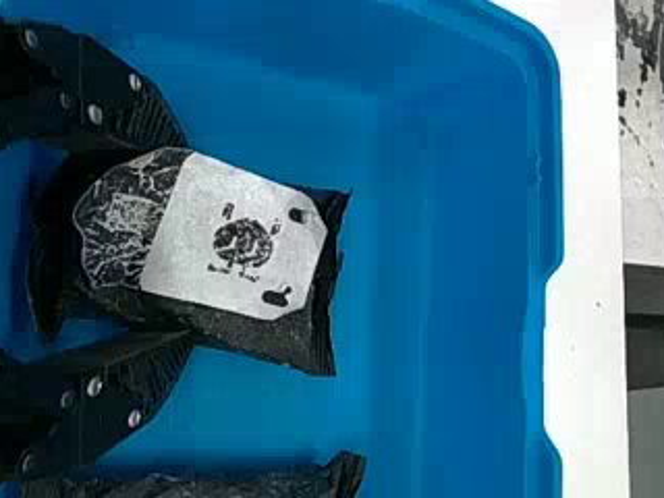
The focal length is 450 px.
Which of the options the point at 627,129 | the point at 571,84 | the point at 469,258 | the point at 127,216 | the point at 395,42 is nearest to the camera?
the point at 127,216

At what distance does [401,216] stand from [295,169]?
0.222 ft

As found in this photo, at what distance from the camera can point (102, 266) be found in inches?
5.99

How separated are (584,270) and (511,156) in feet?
0.519

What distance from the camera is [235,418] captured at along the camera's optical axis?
209 mm

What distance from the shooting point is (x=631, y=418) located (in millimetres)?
1515

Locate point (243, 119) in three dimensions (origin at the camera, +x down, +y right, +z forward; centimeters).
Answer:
(-6.4, -4.3, 22.3)

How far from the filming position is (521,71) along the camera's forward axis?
22.2cm

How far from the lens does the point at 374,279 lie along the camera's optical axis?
248mm

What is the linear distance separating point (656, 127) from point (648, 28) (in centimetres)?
41.8

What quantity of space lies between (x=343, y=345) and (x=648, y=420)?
181.2 centimetres

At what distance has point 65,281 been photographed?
0.524ft

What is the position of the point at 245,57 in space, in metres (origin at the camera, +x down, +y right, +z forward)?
(-0.094, -0.042, 0.219)

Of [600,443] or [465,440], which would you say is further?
[600,443]

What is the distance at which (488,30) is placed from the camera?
0.694 feet

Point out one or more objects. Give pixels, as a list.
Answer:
- labelled packet (239, 245)

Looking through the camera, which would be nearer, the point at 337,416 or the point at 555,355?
the point at 337,416

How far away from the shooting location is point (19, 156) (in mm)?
154
